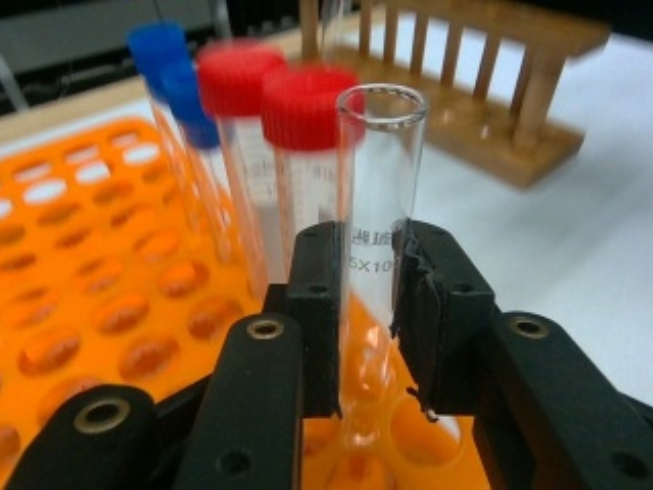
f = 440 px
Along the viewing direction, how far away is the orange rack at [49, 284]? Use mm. approx. 154 mm
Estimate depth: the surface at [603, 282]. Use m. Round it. approx. 0.21 m
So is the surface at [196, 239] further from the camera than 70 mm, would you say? yes
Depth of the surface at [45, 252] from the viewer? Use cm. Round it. approx. 17 cm
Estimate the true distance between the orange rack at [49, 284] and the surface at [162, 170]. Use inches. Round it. approx. 3 in
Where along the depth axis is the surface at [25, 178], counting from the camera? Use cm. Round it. approx. 21 cm
